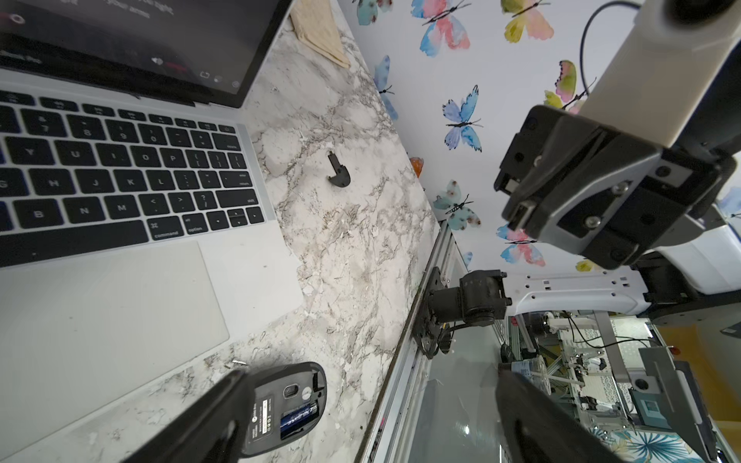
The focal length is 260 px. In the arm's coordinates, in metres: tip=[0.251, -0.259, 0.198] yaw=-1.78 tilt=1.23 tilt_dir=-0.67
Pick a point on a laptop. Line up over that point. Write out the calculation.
Laptop: pixel (148, 262)
Where the gripper would land: (179, 392)
Offset right in the image ≈ -0.051 m
Offset up in the image ≈ 0.078 m
Image right, in the arm's axes = (cos(yaw), sin(yaw)) = (cos(-1.78), sin(-1.78)) = (-0.208, -0.978)
Image up, in the arm's axes = (-sin(yaw), cos(yaw)) = (0.978, -0.208)
Move = offset right × image right + offset up × image up = -0.051 × (-0.208, -0.978) + 0.078 × (0.978, -0.208) = (0.087, 0.034) m
Goal = tip + move = (0.251, -0.259) + (0.087, 0.034) = (0.338, -0.225) m
Distance to move = √(0.087² + 0.034²) = 0.093 m
Lined up before moving (within 0.02 m)? 0.093 ≥ 0.02, so no
